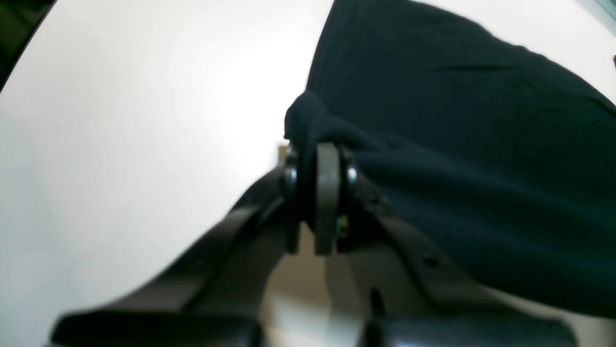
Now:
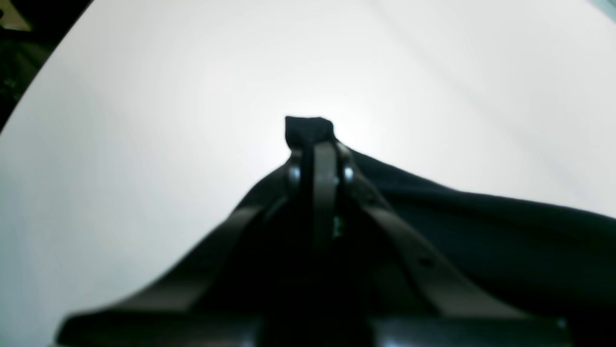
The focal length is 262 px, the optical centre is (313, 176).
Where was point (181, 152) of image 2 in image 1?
[196, 98]
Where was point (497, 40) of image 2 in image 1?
[476, 16]
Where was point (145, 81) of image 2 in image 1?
[156, 28]
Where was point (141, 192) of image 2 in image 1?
[162, 131]
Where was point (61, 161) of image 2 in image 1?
[83, 100]
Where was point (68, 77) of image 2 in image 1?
[78, 18]
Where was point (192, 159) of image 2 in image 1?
[206, 105]
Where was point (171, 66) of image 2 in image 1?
[180, 15]
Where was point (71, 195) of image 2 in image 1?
[97, 131]
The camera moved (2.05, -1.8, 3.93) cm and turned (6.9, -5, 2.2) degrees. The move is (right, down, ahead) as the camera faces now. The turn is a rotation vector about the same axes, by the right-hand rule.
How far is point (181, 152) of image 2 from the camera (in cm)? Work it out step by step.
Match in image 1: (196, 98)
Lens distortion: small
Corrected for the turn = (196, 98) rotated by (-6.9, 5, -2.2) degrees = (223, 137)
Disparity in x = 223 - 181 = 42 px
Pixels from centre = 223 - 313 = -90 px
Depth = (focal length × move right - pixels from centre × move ahead) / disparity = (262 × 2.05 - (-90) × 3.93) / 42 = (537.1 - (-353.7)) / 42 = 890.8 / 42 = 21.2 cm
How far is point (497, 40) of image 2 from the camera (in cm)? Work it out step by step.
Match in image 1: (476, 16)
Lens distortion: small
Corrected for the turn = (476, 16) rotated by (-6.9, 5, -2.2) degrees = (491, 43)
Disparity in x = 491 - 497 = -6 px, too small to triangulate
Estimated depth ≈ 26.9 cm
